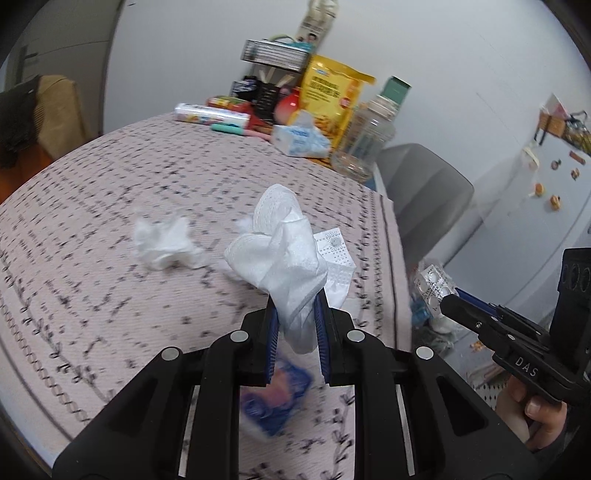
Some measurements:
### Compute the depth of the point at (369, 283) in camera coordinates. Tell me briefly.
The point at (369, 283) has a depth from the camera of 30.0 centimetres.

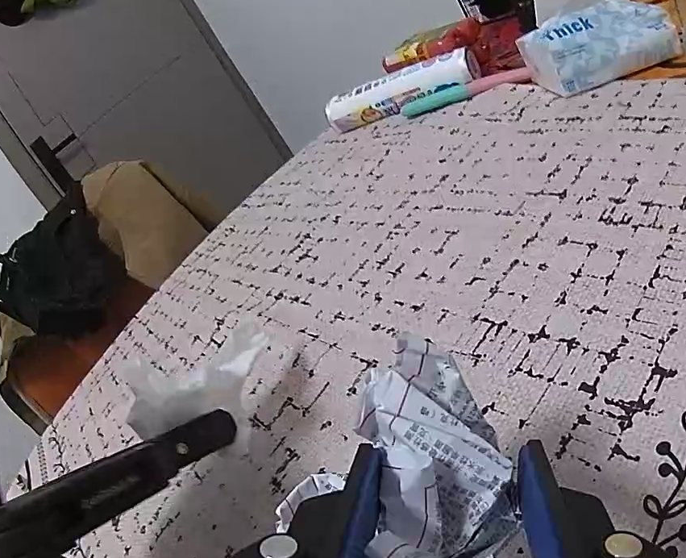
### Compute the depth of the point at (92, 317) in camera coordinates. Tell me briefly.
The point at (92, 317) has a depth from the camera of 78.7 centimetres.

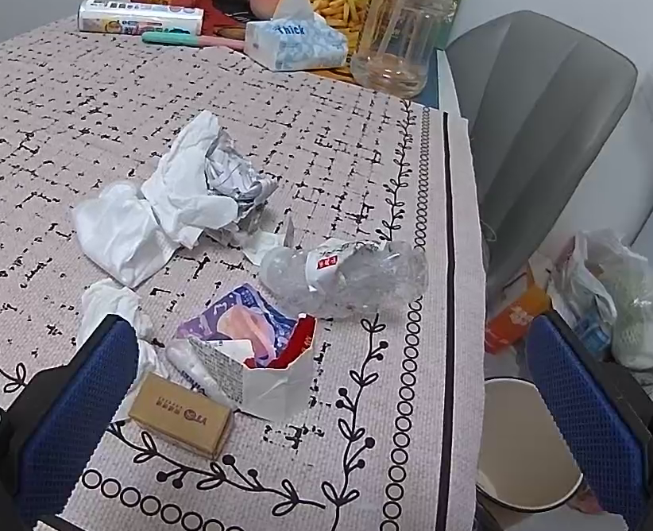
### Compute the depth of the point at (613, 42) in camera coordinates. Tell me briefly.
The point at (613, 42) has a depth from the camera of 93.8 centimetres.

